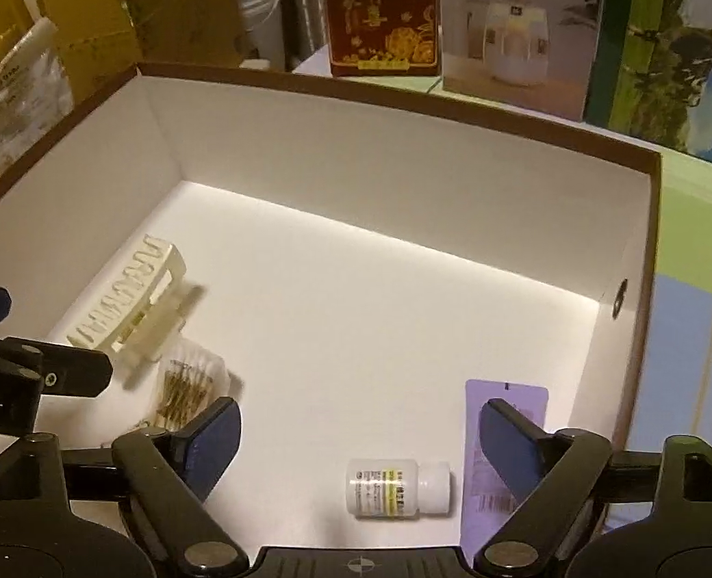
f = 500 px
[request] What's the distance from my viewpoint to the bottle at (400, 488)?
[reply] 22.1 cm
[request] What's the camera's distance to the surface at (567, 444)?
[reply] 9.3 cm
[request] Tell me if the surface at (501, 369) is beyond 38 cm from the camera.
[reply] No
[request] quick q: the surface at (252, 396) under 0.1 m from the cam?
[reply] No
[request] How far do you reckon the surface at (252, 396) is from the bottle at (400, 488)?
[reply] 10.5 cm
